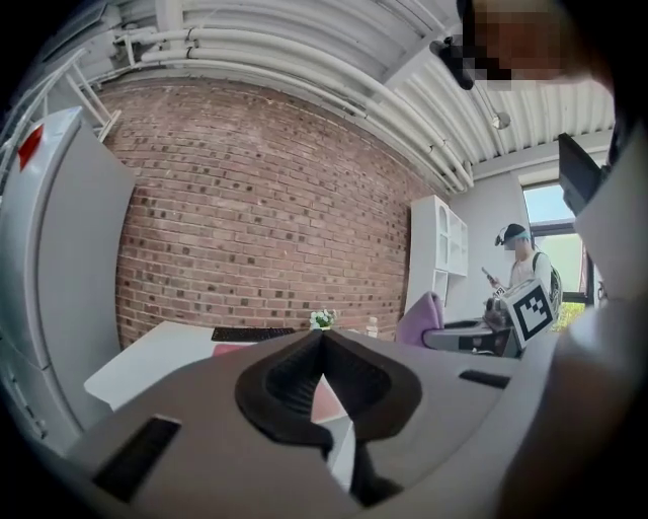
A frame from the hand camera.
Which sits in front relative to the camera, the spot at pixel <343, 219> or the spot at pixel <385, 299>?
Answer:
spot at pixel <343, 219>
Farther one, the spot at pixel <357, 158> or the spot at pixel <192, 319>?
Answer:
spot at pixel <357, 158>
Estimate depth: the spot at pixel <189, 306>. In cm, please. Digits only.
Answer:
65.3
What's the straight distance from the spot at pixel <192, 319> over to the spot at pixel <385, 299>? In cm, please. Digits only.
Answer:
140.2
I'd like the distance from the camera to the spot at pixel <414, 206>. In cm, please. Digits only.
Answer:
134.1
Quick one: depth of the spot at pixel <370, 191>? In cm, please. Digits only.
Answer:
120.9
How far is the spot at pixel <357, 158> from the spot at pixel <370, 191>? In cm, please. Digits only.
Answer:
30.8
